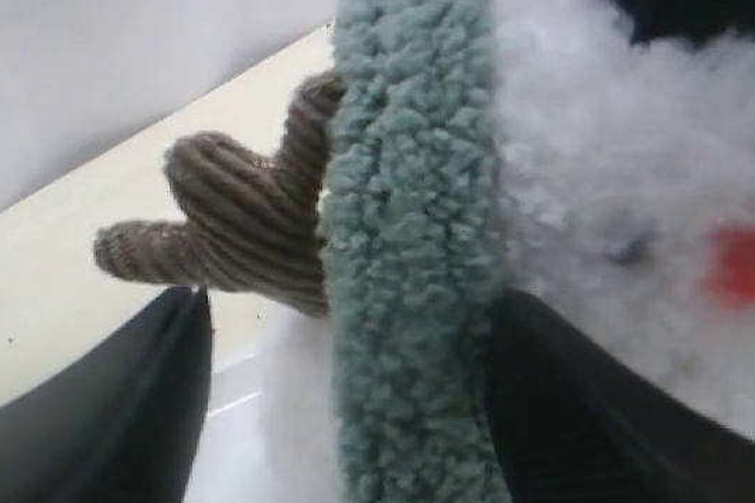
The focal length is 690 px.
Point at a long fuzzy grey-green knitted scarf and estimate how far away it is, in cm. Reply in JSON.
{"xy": [412, 250], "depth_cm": 11.3}
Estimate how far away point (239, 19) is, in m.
0.547
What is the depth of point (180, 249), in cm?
13.1
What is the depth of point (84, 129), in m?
0.462
